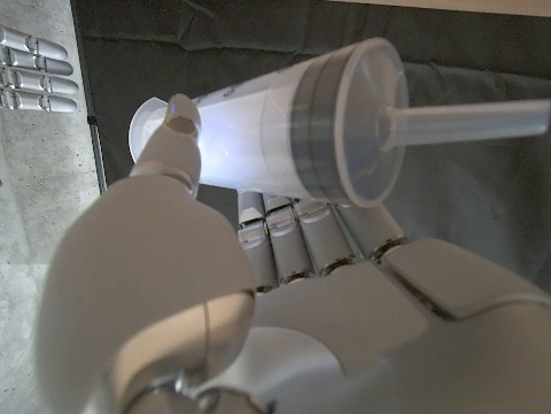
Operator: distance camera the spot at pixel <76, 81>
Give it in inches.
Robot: Somewhere near 30.1 in.
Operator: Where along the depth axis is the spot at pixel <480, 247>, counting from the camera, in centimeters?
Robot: 49.9 cm or so.
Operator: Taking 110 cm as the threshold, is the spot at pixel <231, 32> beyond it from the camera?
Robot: No
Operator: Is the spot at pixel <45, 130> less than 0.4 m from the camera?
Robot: No
